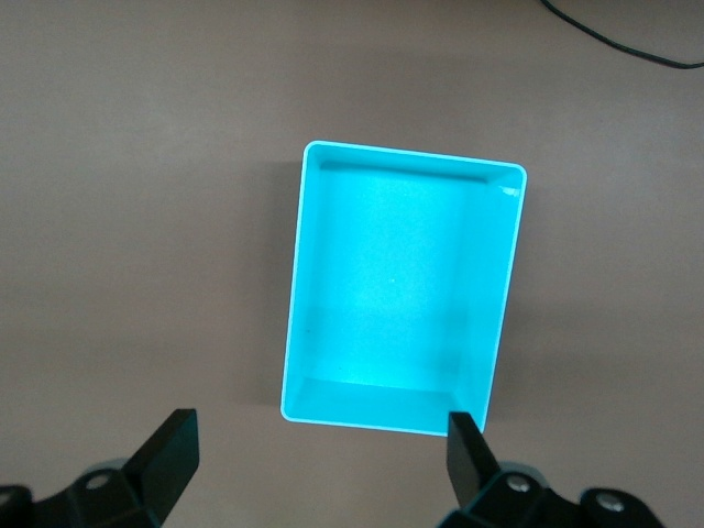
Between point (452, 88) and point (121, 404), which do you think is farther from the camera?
point (121, 404)

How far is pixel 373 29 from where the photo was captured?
1.709 ft

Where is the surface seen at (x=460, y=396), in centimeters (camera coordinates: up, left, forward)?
(-17.4, -14.0, 56.4)

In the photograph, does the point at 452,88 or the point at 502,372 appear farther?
the point at 502,372

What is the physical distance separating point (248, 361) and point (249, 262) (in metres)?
0.138

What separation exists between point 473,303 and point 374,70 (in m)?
0.317

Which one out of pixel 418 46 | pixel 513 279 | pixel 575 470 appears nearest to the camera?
pixel 418 46

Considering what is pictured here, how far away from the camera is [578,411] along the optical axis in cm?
59.6

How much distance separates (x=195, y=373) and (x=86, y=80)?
40.2 centimetres

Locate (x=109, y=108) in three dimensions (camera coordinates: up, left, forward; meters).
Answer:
(0.199, 0.310, 0.533)

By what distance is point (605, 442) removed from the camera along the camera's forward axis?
1.979 feet

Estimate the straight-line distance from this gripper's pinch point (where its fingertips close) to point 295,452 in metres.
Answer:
0.493

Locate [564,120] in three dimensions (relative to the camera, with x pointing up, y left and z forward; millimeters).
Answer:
(185, -267, 538)

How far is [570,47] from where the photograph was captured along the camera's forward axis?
525mm

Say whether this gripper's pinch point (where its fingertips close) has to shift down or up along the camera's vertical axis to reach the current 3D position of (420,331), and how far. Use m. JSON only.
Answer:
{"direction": "down", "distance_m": 0.030}

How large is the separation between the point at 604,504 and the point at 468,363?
47.0cm

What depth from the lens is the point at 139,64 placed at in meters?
0.526

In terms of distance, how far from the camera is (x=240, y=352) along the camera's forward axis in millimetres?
583

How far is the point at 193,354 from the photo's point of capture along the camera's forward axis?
583 mm

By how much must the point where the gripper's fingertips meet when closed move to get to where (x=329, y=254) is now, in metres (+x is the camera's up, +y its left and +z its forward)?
(0.074, 0.022, 0.398)

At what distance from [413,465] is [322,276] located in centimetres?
30.4

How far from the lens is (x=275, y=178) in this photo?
547 mm

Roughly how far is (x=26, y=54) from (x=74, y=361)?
399 mm

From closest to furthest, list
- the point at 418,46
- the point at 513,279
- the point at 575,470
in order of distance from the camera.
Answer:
the point at 418,46 < the point at 513,279 < the point at 575,470

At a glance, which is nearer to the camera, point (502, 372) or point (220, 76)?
point (220, 76)

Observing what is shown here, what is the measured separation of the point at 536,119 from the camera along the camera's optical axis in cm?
53.7

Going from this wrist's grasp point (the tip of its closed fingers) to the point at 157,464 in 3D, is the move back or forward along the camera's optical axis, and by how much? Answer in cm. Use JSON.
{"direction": "back", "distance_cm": 4.5}
